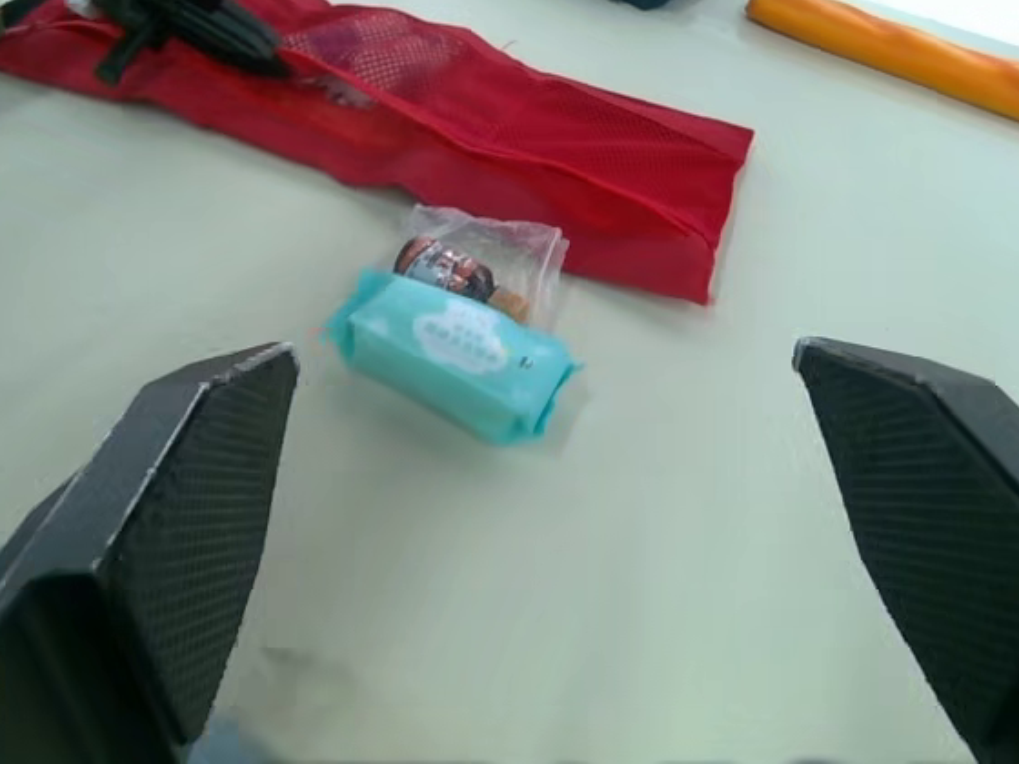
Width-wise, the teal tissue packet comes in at forty-six millimetres.
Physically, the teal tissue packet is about ninety-four millimetres in length.
